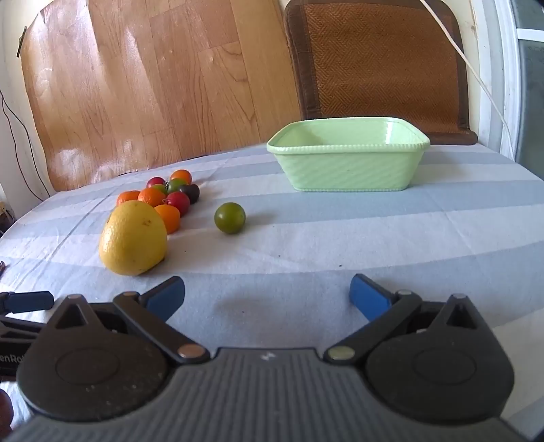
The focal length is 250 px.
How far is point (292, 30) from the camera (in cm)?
35.7
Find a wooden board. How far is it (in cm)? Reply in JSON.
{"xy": [131, 85], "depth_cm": 45.0}
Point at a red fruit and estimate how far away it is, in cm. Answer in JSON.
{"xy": [178, 198], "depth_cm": 26.2}
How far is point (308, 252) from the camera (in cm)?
18.4
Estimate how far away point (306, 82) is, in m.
0.42
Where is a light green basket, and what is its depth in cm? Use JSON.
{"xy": [357, 154], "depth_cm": 21.3}
